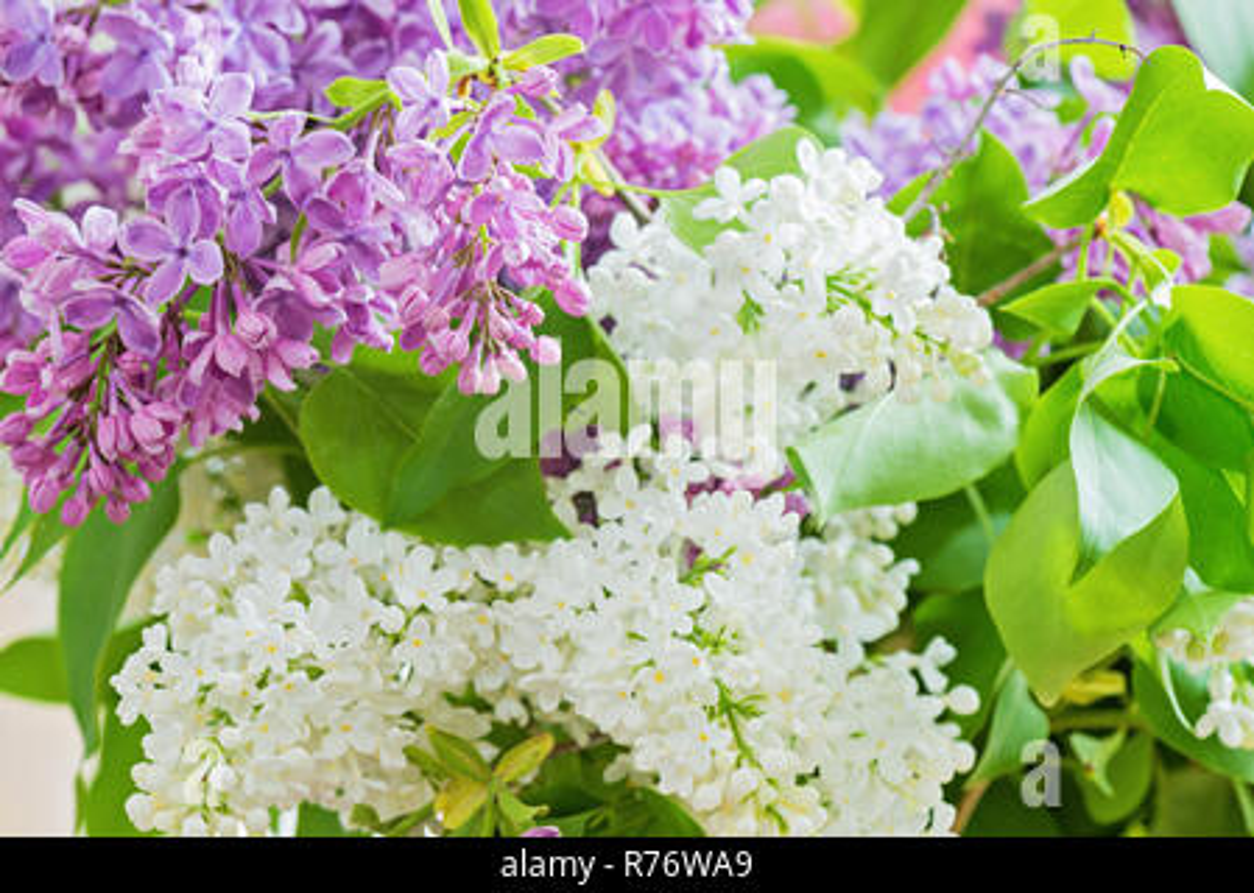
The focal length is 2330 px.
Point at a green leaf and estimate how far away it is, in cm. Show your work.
Pixel: (104, 590)
Edge pixels: (85, 752), (174, 470)
Size in the image = √((174 - 85)² + (752 - 470)²) = 296 px
True size ≈ 6.3 cm
Depth = focal length × true size / size in the image = 2330 × 6.3 / 296 = 49.6 cm
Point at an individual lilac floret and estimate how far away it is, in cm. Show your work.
Pixel: (174, 249)
Edge pixels: (168, 202), (180, 288)
Size in the image = √((180 - 168)² + (288 - 202)²) = 87 px
True size ≈ 1.5 cm
Depth = focal length × true size / size in the image = 2330 × 1.5 / 87 = 40.2 cm
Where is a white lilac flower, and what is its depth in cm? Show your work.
Pixel: (551, 654)
Edge pixels: (132, 662), (970, 696)
Size in the image = √((970 - 132)² + (696 - 662)²) = 839 px
True size ≈ 15.9 cm
Depth = focal length × true size / size in the image = 2330 × 15.9 / 839 = 44.2 cm
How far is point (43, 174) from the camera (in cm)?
50.7
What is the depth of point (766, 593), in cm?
44.0
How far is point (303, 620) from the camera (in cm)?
43.8
